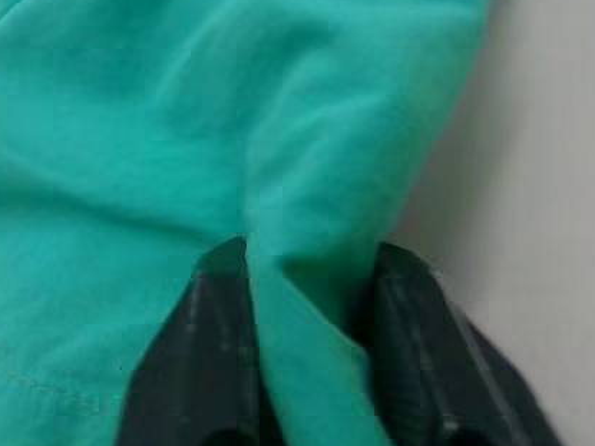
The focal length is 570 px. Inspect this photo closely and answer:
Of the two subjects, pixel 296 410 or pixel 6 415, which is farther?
pixel 6 415

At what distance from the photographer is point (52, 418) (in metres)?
0.093

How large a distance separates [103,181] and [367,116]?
0.178 feet

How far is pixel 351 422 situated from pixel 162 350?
0.074 feet

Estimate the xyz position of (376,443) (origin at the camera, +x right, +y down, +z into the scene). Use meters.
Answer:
(0.009, 0.024, 0.064)

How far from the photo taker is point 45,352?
0.099 meters

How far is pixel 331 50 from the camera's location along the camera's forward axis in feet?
0.271

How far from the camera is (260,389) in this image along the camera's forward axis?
0.066 meters

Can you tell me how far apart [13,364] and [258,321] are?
0.060 metres

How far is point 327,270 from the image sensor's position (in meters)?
0.072

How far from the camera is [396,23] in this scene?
0.271ft

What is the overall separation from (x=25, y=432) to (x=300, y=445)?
0.187 ft

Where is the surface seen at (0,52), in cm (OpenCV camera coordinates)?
(-6.8, -3.9, 12.1)

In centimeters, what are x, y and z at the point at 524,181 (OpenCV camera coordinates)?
(4.0, -0.7, 10.4)

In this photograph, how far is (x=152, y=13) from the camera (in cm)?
11.3

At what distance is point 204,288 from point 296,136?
25 mm

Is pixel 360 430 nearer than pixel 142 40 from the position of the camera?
Yes

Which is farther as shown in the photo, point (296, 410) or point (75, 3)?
point (75, 3)

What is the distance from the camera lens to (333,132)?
7.5 centimetres

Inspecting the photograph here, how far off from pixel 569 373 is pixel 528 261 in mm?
19

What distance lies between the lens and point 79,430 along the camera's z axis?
3.60 inches
